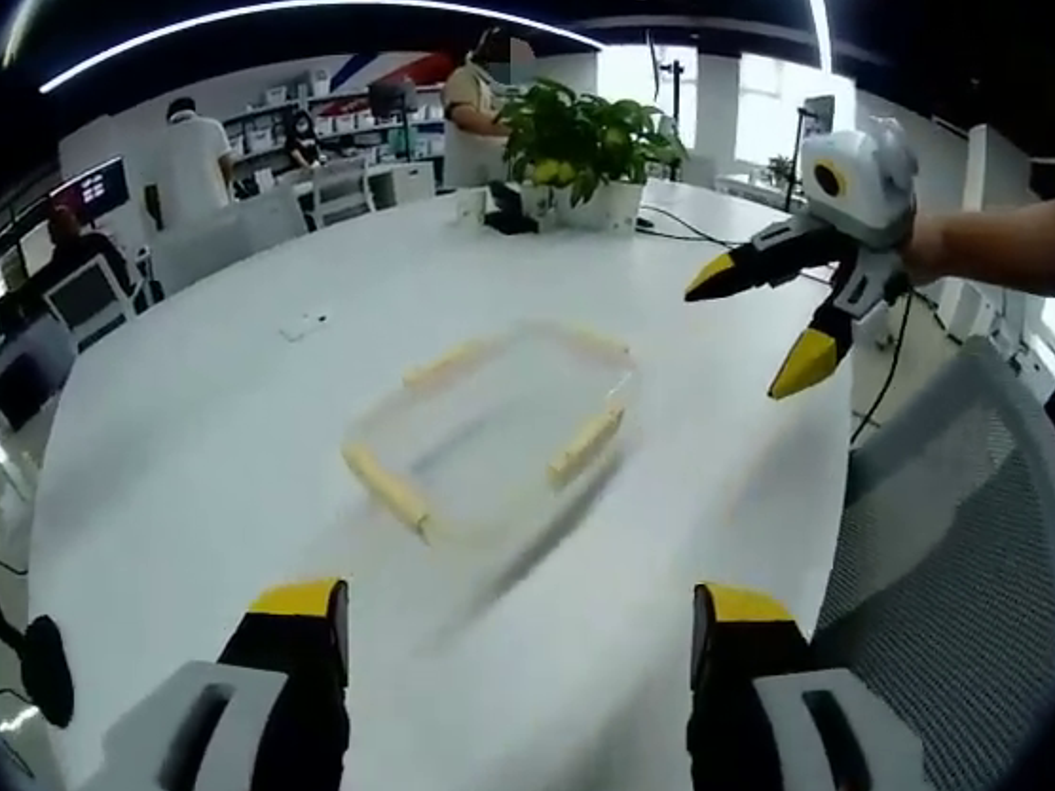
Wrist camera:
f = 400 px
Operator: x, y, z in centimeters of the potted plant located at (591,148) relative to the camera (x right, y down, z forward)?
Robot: (12.8, -48.1, 65.4)
